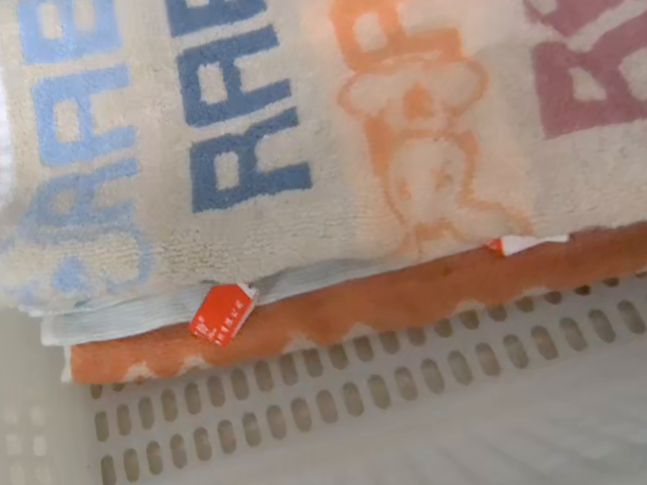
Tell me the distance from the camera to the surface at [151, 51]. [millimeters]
227 millimetres

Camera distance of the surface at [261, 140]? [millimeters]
215 millimetres

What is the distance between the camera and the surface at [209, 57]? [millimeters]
228 millimetres

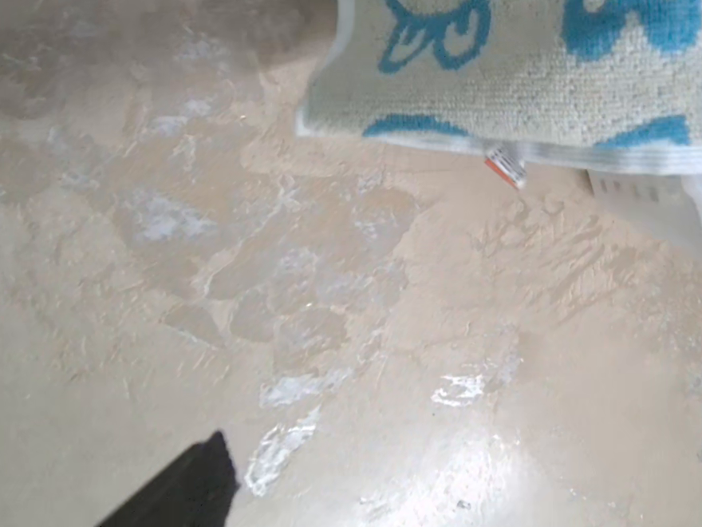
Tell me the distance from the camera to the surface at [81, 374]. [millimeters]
207 millimetres

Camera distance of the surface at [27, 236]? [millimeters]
200 millimetres

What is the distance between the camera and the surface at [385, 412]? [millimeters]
234 millimetres

